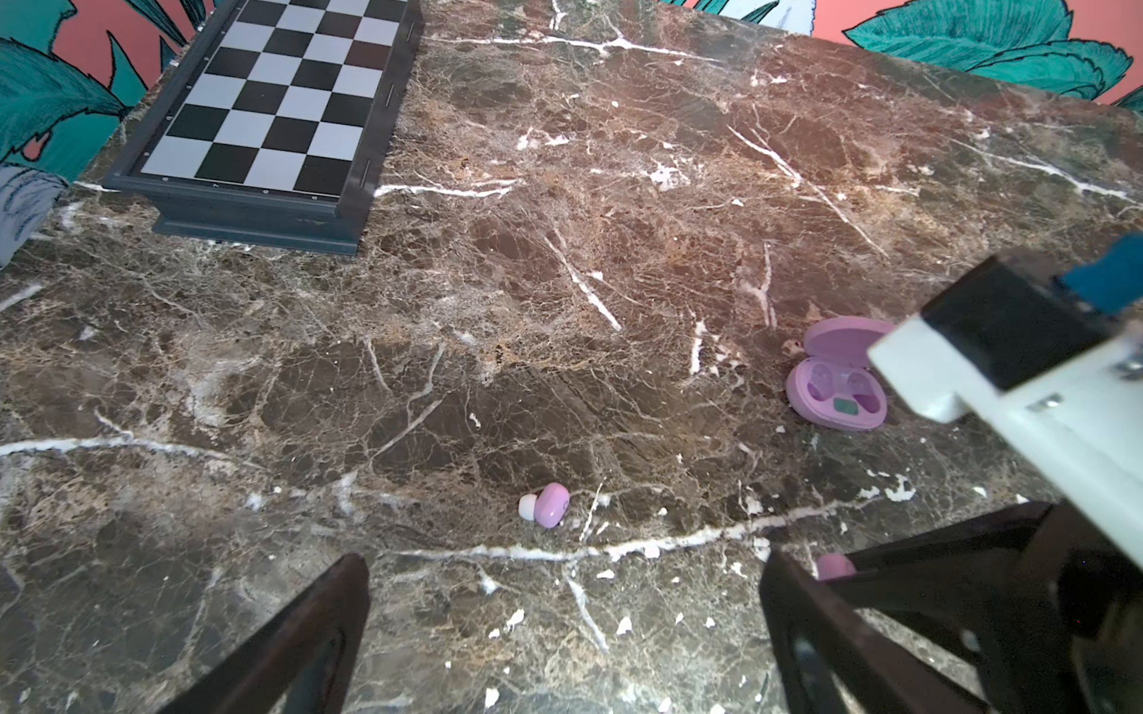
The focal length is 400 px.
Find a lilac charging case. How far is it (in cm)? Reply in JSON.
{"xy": [835, 392], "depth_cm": 25.1}
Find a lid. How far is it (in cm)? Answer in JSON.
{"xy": [839, 340], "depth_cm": 24.0}
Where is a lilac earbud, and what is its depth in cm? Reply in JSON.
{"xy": [545, 509], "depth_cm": 20.7}
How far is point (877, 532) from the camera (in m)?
0.24
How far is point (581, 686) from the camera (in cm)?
19.1
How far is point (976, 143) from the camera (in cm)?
40.5
